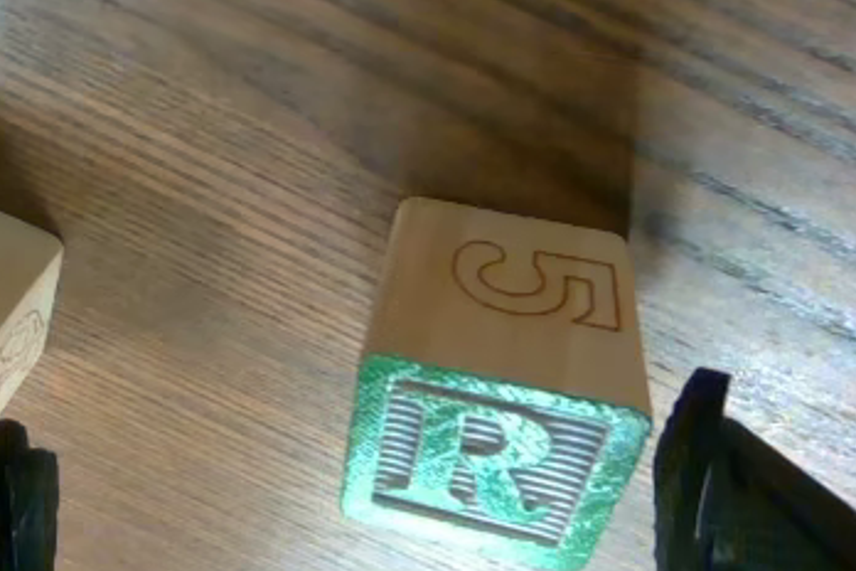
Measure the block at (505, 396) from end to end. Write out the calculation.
Actual size ≈ 4.1 cm
Opposite edges: (470, 548), (546, 222)
Size in pixels = √((546 - 470)² + (548 - 222)²) = 335 px
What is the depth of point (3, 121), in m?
0.116
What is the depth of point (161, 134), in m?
0.111
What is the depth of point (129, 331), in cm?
13.5
